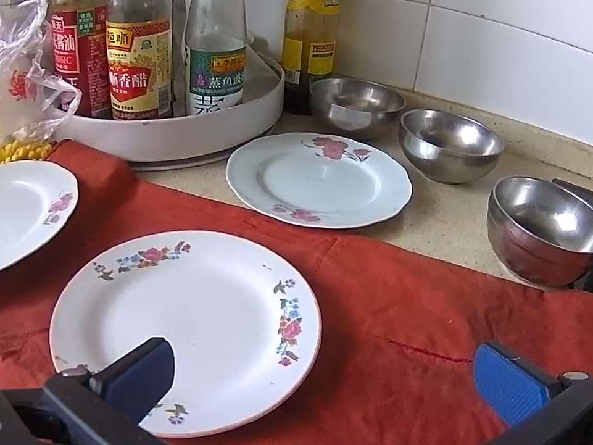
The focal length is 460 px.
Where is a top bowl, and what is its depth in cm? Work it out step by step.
Pixel: (452, 160)
Endpoints: (399, 137), (498, 160)
Size in pixels = √((498 − 399)² + (160 − 137)²) = 102 px
Real size ≈ 10.8 cm
Distance = focal length × real size ÷ size in pixels = 460 × 10.8 ÷ 102 = 48.7 cm
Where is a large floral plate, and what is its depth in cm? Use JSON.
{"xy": [236, 313], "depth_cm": 30.1}
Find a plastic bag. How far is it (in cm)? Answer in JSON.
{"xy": [6, 93], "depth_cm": 35.5}
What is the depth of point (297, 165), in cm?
47.2
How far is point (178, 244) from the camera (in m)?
0.340
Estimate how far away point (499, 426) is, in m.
0.248
